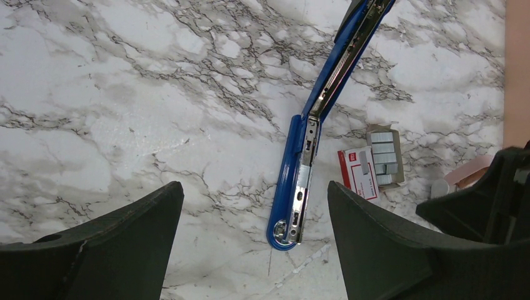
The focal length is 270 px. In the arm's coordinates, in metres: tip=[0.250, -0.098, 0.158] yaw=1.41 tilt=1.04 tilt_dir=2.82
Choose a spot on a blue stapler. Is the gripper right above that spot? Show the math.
Blue stapler: at (293, 190)
Spot straight below the gripper: (222, 190)
Error right in the image: about 0.071 m
Error up in the image: about 0.000 m
Image right, in the arm's axes = (cos(yaw), sin(yaw)) = (cos(1.41), sin(1.41)) = (0.160, 0.987)
Image up, in the arm's axes = (-sin(yaw), cos(yaw)) = (-0.987, 0.160)
Move = error right * image right + error up * image up = 0.071 * (0.160, 0.987) + 0.000 * (-0.987, 0.160) = (0.011, 0.070) m
Goal = tip + move = (0.250, -0.098) + (0.011, 0.070) = (0.261, -0.028) m
Distance to move = sqrt(0.011^2 + 0.070^2) = 0.071 m
Lined up (within 0.02 m)? 0.071 >= 0.02, so no
